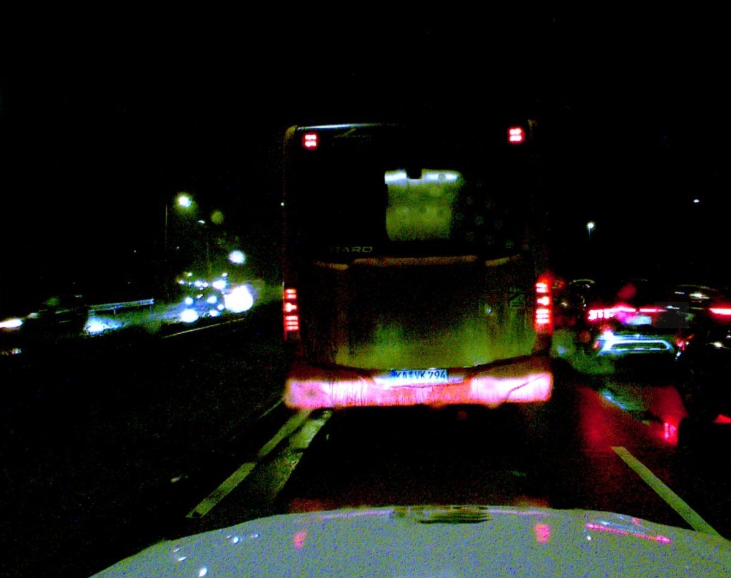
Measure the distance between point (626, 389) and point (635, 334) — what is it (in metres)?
1.88

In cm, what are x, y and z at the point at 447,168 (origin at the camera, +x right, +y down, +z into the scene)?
(76, -110, 542)

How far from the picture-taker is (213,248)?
7291cm

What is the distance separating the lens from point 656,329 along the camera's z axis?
951 cm

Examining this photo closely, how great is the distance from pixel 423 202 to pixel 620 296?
5.76 meters

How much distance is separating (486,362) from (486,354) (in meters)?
0.08

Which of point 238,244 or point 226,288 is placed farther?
point 238,244

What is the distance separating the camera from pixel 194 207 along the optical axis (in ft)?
218

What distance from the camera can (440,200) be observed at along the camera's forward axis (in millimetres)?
5457

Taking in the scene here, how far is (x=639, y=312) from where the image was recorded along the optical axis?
9.60m

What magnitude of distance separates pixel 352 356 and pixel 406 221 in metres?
1.32

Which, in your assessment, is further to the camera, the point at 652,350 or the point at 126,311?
the point at 126,311

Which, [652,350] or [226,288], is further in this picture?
[226,288]

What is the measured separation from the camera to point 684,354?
6.52 m

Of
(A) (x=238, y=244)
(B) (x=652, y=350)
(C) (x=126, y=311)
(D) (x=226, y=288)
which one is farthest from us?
(A) (x=238, y=244)

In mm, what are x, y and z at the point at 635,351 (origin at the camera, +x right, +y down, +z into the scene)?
(4530, 1046, 9560)

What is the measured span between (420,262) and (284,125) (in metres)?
1.79

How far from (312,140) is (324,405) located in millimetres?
2455

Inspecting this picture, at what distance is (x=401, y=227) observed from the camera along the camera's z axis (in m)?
5.49

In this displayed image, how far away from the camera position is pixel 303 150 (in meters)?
5.63

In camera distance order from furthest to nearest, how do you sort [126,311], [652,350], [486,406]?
[126,311] → [652,350] → [486,406]

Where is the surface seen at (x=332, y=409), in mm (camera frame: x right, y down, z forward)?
(-293, 1093, 5556)

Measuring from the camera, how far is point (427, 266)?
17.9 ft
